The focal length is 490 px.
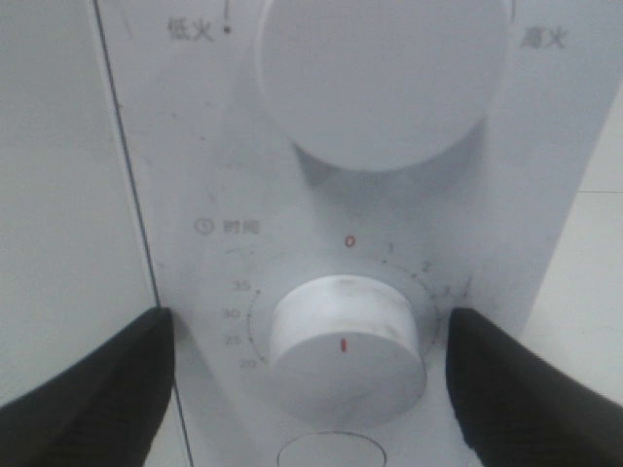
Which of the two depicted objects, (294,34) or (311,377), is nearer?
(294,34)

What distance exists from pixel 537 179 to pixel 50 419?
9.6 cm

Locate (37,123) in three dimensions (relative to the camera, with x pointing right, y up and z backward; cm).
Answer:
(-5.3, 1.8, -9.5)

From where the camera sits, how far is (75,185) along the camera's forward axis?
0.103 m

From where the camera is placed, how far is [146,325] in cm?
10.3

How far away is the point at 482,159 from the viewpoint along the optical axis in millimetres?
98

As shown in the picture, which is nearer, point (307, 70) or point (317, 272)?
point (307, 70)

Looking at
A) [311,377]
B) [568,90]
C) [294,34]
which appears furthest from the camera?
[311,377]

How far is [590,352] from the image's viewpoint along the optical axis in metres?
0.267

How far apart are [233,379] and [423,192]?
0.252 ft

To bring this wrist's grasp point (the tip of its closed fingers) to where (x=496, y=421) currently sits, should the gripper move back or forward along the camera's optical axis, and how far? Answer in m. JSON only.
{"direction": "back", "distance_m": 0.025}

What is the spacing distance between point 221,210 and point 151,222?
0.016 meters

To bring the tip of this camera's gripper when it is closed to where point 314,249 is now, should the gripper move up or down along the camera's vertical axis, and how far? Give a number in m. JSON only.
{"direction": "up", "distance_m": 0.023}

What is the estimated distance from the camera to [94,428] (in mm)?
76

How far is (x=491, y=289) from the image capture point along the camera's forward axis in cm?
11.8

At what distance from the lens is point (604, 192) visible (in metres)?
0.415

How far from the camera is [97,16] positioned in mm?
84

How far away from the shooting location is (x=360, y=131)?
77mm

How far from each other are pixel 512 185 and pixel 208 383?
96 millimetres

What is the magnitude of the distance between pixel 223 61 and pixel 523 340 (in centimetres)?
24.8

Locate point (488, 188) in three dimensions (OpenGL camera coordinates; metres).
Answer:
(0.037, 0.006, -0.102)

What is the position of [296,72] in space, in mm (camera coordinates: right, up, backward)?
(-2, 21, -71)

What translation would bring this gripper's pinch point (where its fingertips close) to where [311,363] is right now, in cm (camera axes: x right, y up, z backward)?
(0.0, -0.2, 1.2)

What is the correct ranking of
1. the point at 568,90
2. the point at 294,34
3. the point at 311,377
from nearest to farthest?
1. the point at 294,34
2. the point at 568,90
3. the point at 311,377

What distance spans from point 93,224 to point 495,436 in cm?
9.4

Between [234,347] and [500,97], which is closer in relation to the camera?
[500,97]

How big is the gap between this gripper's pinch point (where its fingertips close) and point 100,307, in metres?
0.053
